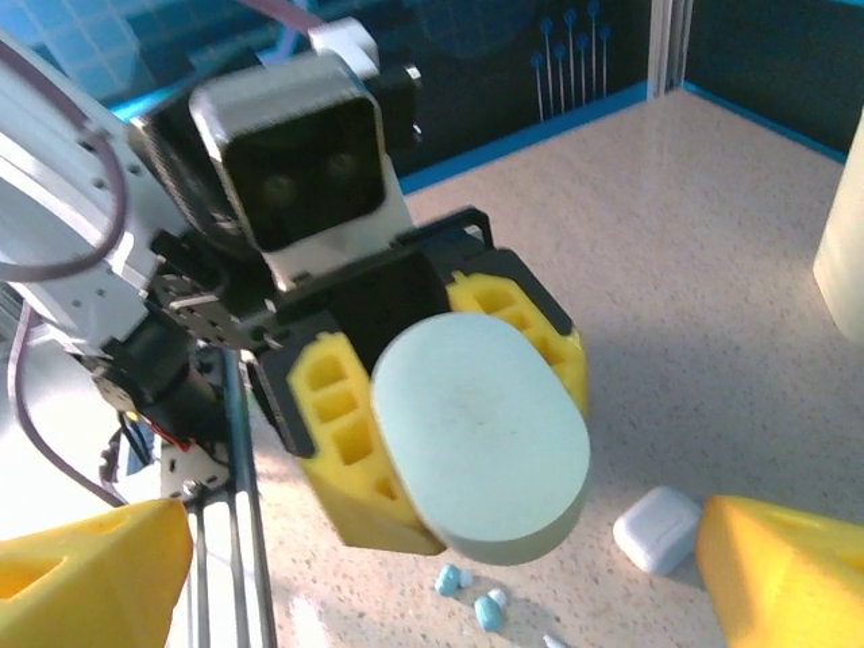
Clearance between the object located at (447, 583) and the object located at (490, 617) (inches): 0.7
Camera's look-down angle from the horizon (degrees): 44
